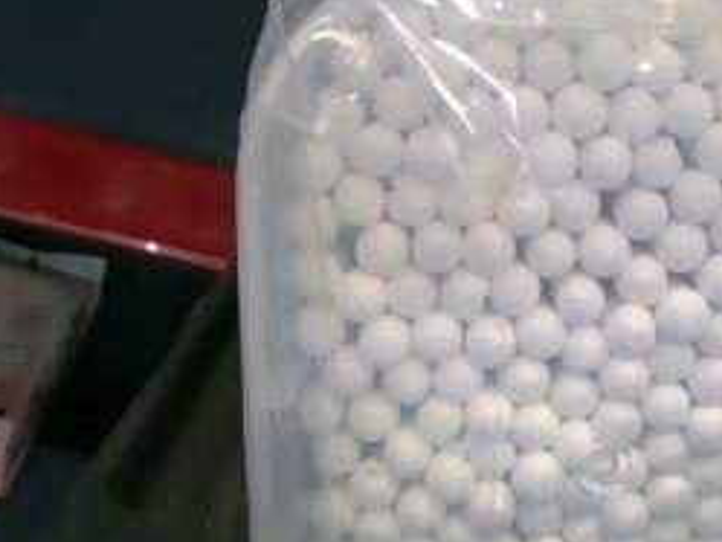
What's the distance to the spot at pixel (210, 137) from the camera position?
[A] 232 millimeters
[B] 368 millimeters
B
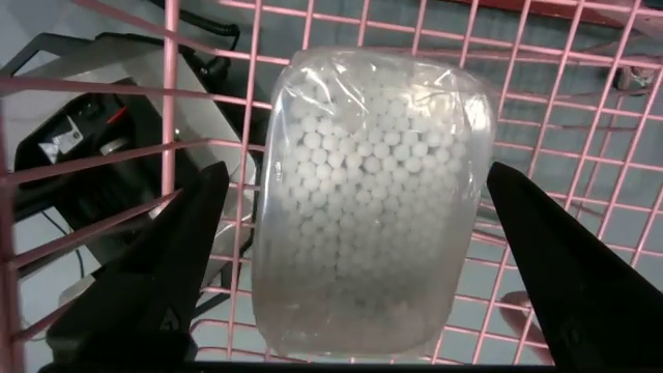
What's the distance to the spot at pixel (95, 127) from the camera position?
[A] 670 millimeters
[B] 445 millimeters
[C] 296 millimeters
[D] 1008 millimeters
A
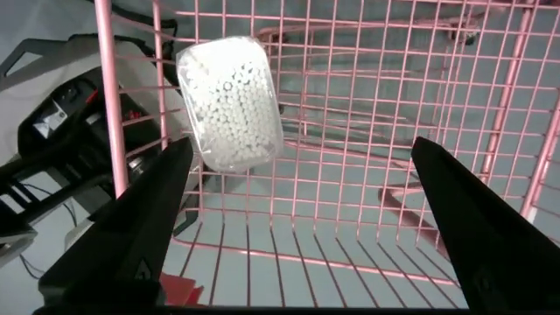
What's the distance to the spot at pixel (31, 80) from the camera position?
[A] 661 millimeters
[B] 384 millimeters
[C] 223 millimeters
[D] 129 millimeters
A
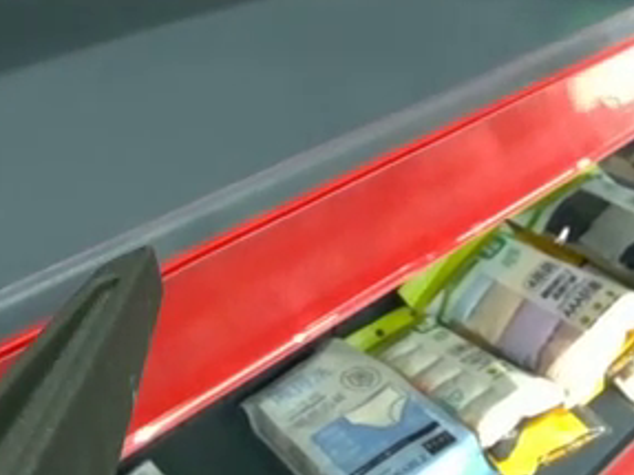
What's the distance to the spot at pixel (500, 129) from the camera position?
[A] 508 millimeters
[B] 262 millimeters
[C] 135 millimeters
B
